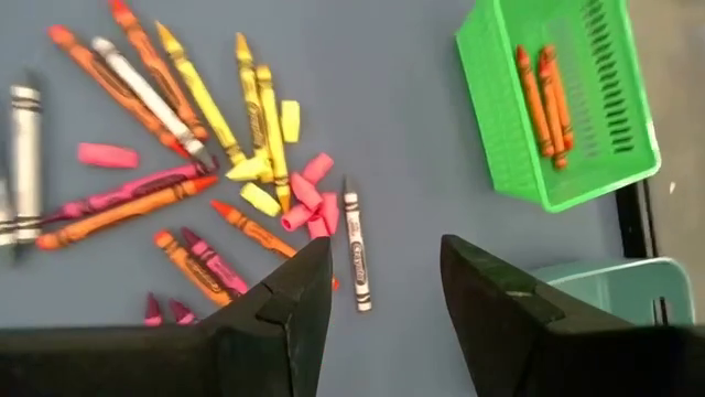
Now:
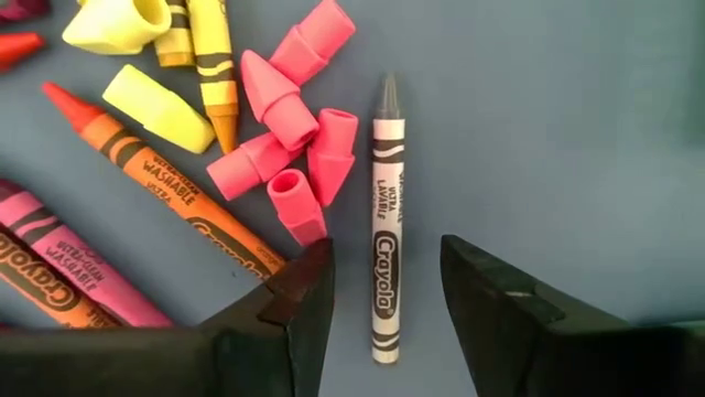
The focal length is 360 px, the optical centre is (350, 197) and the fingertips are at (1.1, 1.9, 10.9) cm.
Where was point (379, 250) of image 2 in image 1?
[354, 251]
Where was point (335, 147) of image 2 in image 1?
[331, 206]
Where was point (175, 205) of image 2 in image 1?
[264, 244]
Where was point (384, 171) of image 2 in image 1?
[351, 215]
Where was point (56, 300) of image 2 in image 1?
[215, 288]
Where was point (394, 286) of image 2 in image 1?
[364, 267]
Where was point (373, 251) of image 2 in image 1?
[351, 252]
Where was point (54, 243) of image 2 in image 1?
[214, 262]
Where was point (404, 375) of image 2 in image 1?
[377, 318]
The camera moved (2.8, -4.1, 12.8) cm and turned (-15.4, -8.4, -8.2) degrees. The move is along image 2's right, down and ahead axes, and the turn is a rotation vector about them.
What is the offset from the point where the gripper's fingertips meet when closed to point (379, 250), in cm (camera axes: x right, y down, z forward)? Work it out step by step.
Match in image 1: (354, 251)
Lens distortion: small
Without the rotation = (354, 251) rotated by (15.4, 8.4, 8.2) degrees = (406, 158)
Disparity in y = 158 - 250 = -92 px
Pixels from centre = 158 - 197 = -39 px
Depth = (focal length * move down - pixels from centre * move ahead) / disparity = (360 * (-4.1) - (-39) * 12.8) / (-92) = (-1476 - (-499.2)) / (-92) = -976.8 / (-92) = 10.6 cm
Right of the camera = (x - centre x) * depth / focal length = (379 - 350) * 10.6 / 360 = 0.9 cm
Down from the camera = (y - centre y) * depth / focal length = (250 - 197) * 10.6 / 360 = 1.6 cm
Offset = (right, down, depth) - fingertips = (0.9, 1.6, 10.6) - (1.1, 1.9, 10.9) = (-0.2, -0.3, -0.3) cm
Is that point where the fingertips would close? yes
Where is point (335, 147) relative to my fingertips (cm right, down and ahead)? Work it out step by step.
Match in image 1: (331, 206)
Lens distortion: small
Without the rotation = (331, 206) rotated by (15.4, 8.4, 8.2) degrees = (390, 108)
Disparity in x = 390 - 335 = 55 px
Pixels from centre = 390 - 350 = 40 px
Depth = (focal length * move right - pixels from centre * move ahead) / disparity = (360 * 2.8 - 40 * 12.8) / 55 = (1008 - 512) / 55 = 496 / 55 = 9.0 cm
Right of the camera = (x - centre x) * depth / focal length = (335 - 350) * 9.0 / 360 = -0.4 cm
Down from the camera = (y - centre y) * depth / focal length = (147 - 197) * 9.0 / 360 = -1.2 cm
Offset = (right, down, depth) - fingertips = (-0.4, -1.2, 9.0) - (1.1, 1.9, 10.9) = (-1.5, -3.1, -1.9) cm
Is that point where the fingertips would close? no
